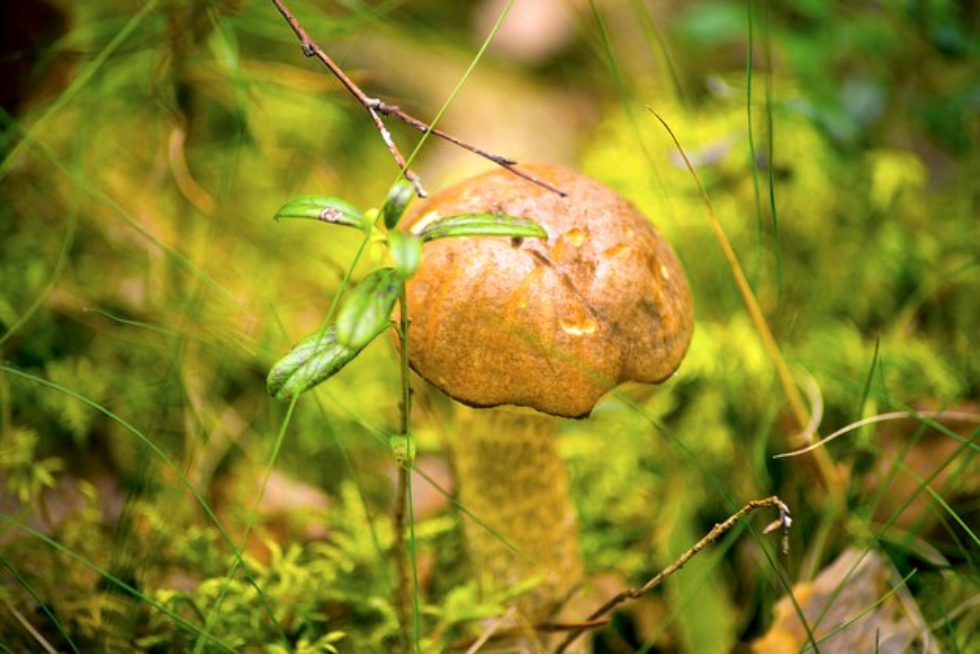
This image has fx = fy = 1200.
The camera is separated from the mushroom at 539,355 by 240 mm.
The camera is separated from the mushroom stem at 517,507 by 289 mm.
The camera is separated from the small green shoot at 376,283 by 213 mm.
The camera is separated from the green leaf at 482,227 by 222 mm.
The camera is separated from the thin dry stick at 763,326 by 308 mm.
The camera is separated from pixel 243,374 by 375 mm.
